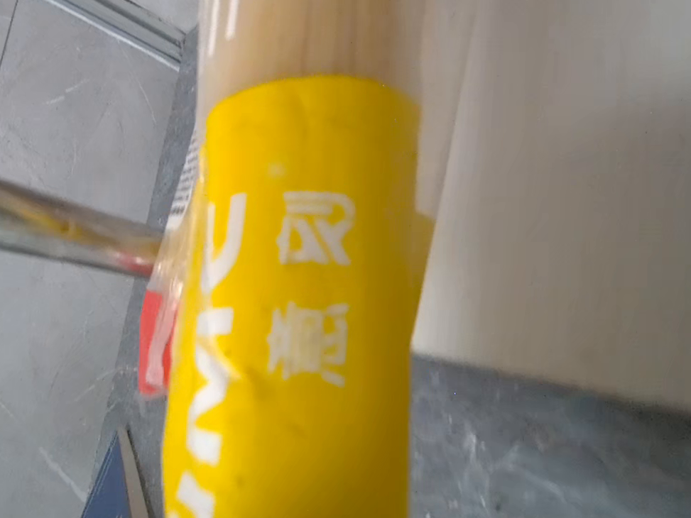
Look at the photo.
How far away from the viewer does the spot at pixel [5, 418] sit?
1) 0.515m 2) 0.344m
1
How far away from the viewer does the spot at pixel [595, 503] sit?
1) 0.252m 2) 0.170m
2
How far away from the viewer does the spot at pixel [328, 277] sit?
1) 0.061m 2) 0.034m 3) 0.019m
1
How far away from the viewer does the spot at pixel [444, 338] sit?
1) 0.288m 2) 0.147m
2
